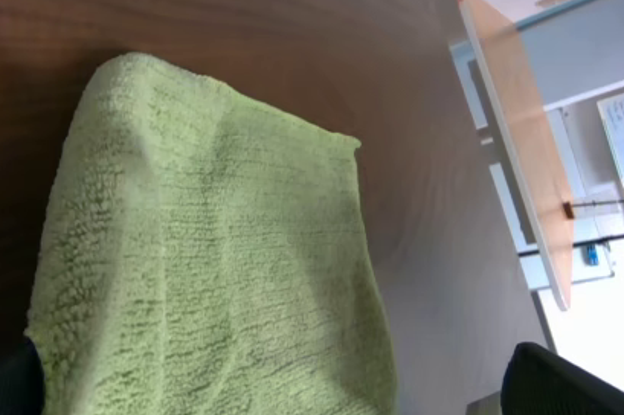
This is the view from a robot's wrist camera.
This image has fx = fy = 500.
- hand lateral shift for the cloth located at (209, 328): Left 25 millimetres
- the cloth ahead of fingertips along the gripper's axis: 86 millimetres
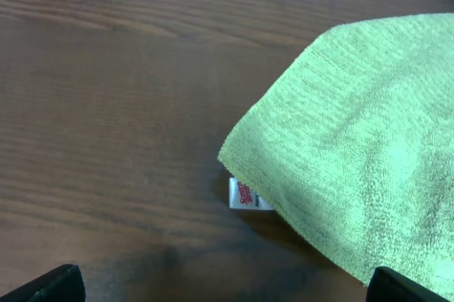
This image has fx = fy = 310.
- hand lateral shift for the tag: Right 15 millimetres
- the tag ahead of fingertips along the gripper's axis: 103 millimetres
